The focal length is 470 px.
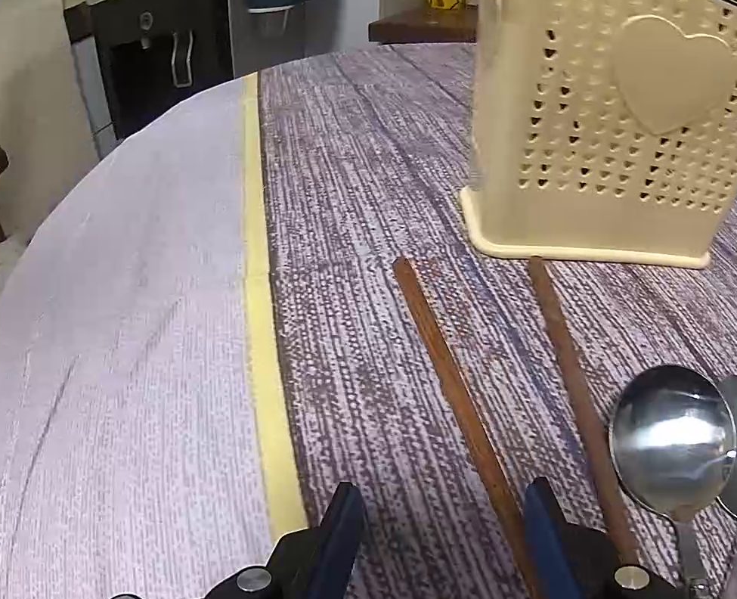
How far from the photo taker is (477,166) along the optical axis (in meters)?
0.207

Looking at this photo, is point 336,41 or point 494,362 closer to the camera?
point 494,362

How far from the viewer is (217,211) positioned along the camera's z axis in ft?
0.801

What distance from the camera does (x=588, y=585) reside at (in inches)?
2.49

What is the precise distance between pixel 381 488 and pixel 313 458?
2.3cm

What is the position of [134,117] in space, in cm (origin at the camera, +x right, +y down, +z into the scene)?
(-48.3, -38.0, 80.8)

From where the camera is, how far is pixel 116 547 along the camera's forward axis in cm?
11.4

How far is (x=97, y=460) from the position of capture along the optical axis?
0.451ft

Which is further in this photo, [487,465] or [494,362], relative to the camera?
[494,362]

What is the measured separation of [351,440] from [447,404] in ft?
0.110

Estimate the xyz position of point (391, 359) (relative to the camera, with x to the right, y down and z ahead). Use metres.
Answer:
(0.008, 0.021, 0.163)

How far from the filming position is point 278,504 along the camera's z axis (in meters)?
0.125

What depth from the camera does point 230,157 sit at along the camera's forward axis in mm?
292

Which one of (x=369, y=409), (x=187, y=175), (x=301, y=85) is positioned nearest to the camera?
(x=369, y=409)

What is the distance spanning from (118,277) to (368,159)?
0.159 meters

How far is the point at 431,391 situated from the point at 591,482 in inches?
2.36

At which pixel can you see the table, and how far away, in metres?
(139, 334), 0.180 metres

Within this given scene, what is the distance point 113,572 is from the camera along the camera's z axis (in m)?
0.108
